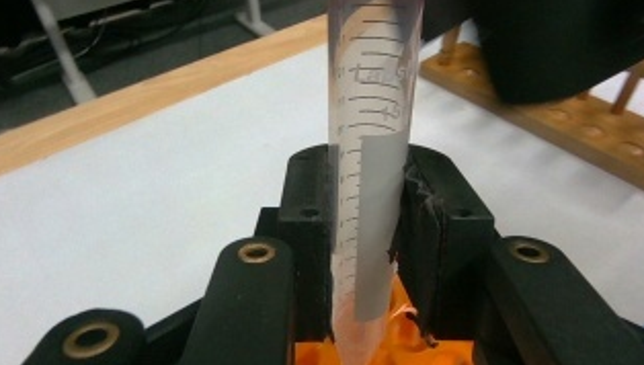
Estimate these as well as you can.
Prompt: how far is it pixel 5,33 to pixel 103,216
In cm, please.
Response: About 192.7 cm apart.

Prompt: how far is it pixel 464,206 to pixel 415,242
In cm, please.
Response: About 1.4 cm apart.

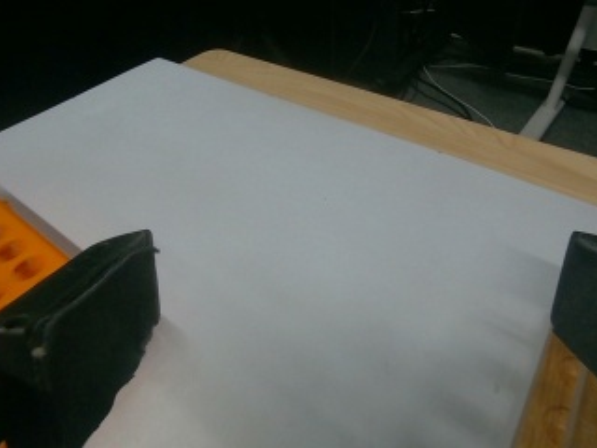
Prompt: how far is it pixel 211,428 to pixel 138,114
In cm, please.
Response: About 34.7 cm apart.

Prompt: how far is it pixel 208,182 to pixel 228,30
In cm, please.
Response: About 132.7 cm apart.

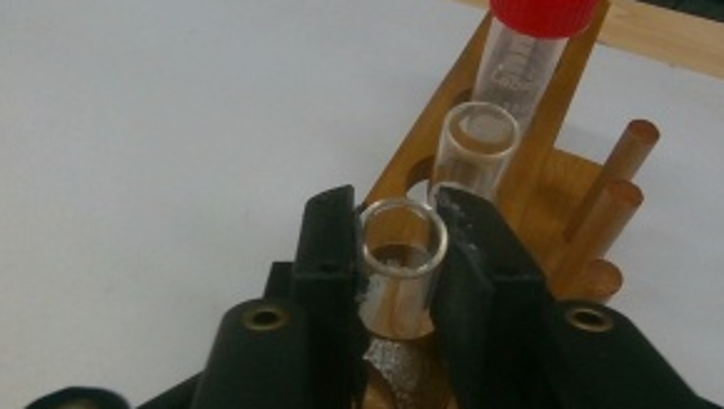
Prompt: how far is it pixel 640,13 to pixel 285,175
In cm, please.
Response: About 28.5 cm apart.

Prompt: how far is it pixel 48,88 to pixel 413,273
In cm, please.
Response: About 27.2 cm apart.

